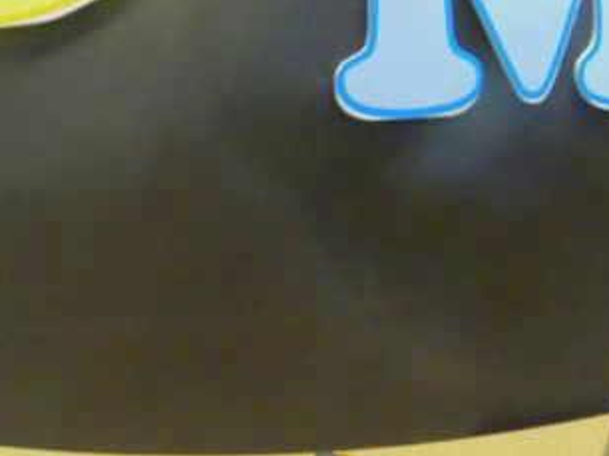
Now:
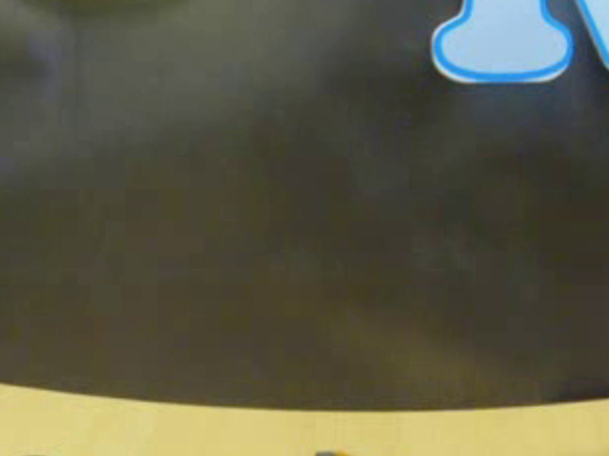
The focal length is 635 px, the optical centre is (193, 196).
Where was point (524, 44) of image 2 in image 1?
[431, 77]
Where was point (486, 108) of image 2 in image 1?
[394, 144]
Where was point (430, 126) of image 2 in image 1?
[337, 164]
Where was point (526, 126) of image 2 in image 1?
[436, 162]
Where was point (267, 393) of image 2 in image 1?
[182, 438]
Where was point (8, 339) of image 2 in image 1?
out of view
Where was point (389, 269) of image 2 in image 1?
[298, 311]
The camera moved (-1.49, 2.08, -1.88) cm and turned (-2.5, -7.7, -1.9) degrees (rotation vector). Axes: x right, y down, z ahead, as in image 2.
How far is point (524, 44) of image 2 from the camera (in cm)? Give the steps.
Same point in image 1: (431, 77)
Lens distortion: too large to triangulate
Depth by eye ~ 46.5 cm
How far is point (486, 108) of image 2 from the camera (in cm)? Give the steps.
Same point in image 1: (394, 144)
Lens distortion: too large to triangulate
Depth by eye ~ 49.2 cm
